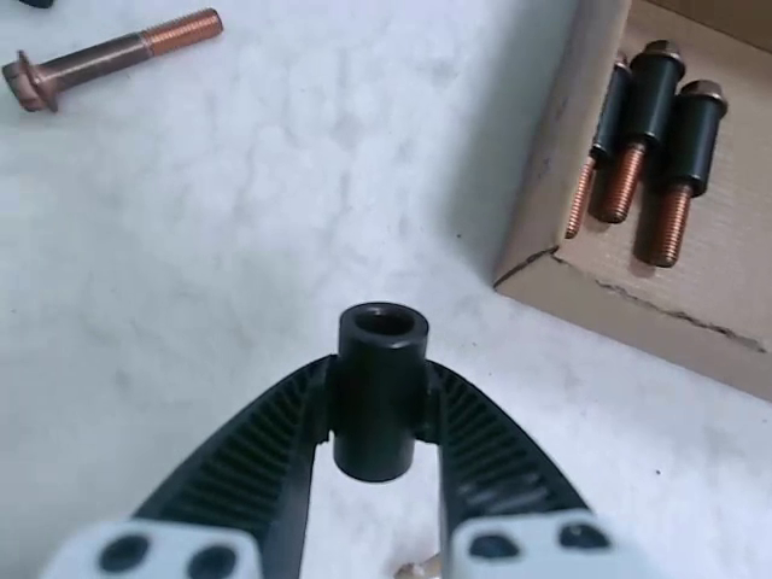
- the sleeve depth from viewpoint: 11.7 cm
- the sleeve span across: 2.2 cm
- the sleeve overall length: 4.2 cm
